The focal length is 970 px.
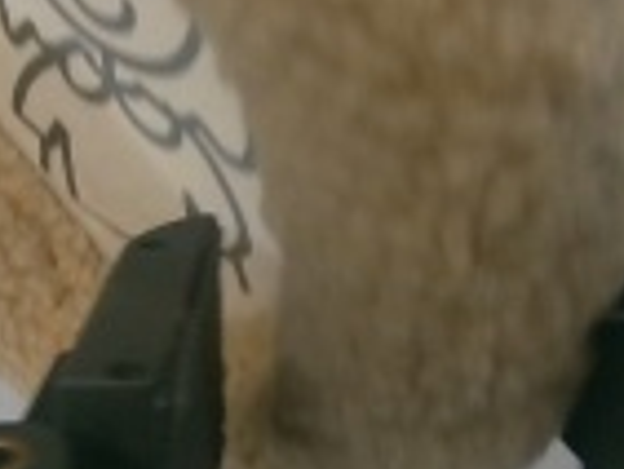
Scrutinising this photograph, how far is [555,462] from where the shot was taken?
0.490ft

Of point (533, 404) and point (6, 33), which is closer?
point (533, 404)

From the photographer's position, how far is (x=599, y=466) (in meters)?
0.086

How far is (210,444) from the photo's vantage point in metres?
0.085

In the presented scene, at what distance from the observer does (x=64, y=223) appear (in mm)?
127

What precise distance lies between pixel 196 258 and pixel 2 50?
0.044 m

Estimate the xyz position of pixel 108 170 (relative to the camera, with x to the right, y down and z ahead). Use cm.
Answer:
(-2.4, -0.8, 11.4)

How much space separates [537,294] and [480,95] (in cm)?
1.9

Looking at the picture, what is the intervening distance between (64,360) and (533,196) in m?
0.038

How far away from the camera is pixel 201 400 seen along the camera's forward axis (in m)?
0.082

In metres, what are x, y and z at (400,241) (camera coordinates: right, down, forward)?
(0.007, 0.000, 0.074)

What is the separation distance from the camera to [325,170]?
73 mm

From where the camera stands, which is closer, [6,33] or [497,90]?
[497,90]

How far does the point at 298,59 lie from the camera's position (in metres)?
0.069

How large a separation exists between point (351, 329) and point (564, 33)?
0.098 feet

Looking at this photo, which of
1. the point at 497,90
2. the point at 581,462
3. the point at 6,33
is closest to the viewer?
the point at 497,90

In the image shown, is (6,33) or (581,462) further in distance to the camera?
(6,33)

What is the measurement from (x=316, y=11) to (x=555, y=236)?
0.085 feet

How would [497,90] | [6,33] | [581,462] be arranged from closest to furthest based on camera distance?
[497,90] < [581,462] < [6,33]

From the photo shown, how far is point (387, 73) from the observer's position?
0.067m

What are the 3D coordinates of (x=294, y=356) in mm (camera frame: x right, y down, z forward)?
(-2, 11, 88)

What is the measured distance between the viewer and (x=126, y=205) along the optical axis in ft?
0.384
